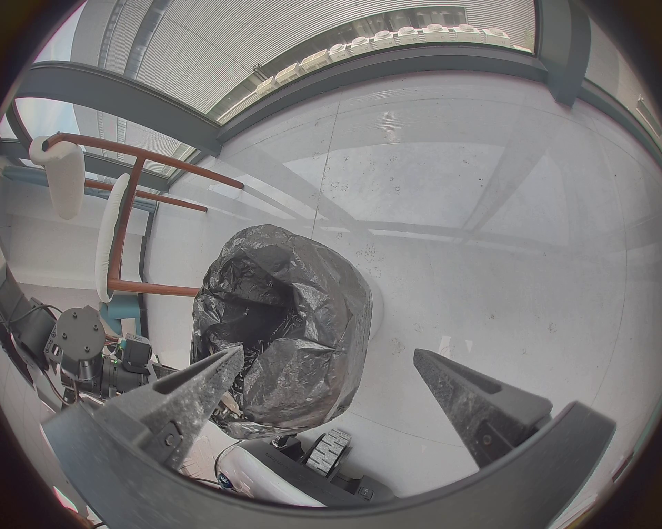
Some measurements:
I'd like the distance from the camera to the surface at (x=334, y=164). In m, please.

Around 0.430m.

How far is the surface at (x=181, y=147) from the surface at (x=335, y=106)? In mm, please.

Around 1323mm.

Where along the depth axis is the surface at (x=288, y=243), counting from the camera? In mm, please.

Around 166mm.

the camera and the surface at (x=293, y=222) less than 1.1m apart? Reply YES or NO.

YES.

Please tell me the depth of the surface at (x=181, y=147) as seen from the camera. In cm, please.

Around 95.5cm.

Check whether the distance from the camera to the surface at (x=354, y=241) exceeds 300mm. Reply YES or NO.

YES.

